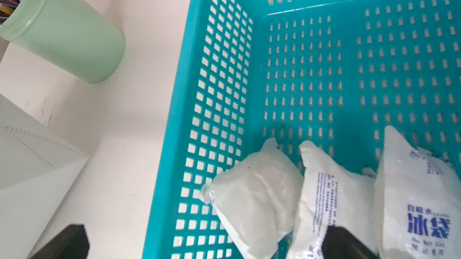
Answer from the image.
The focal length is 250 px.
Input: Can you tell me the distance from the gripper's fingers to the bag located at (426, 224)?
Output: 0.157 m.
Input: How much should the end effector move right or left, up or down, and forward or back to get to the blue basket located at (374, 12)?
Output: 0.178 m right / 0.044 m up / 0.209 m forward.
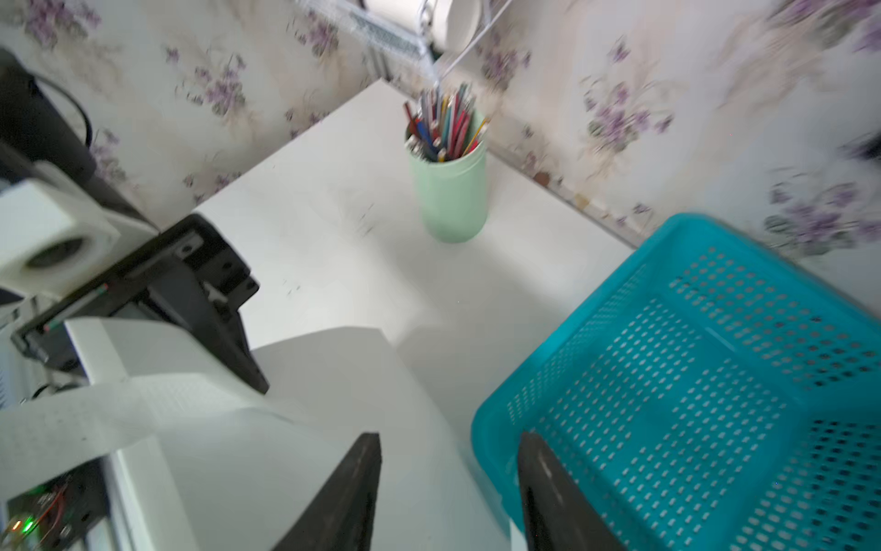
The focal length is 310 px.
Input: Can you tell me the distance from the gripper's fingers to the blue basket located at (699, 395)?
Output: 0.410 m.
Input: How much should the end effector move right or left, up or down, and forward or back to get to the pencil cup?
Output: 0.006 m right / 0.009 m up / 0.326 m forward.
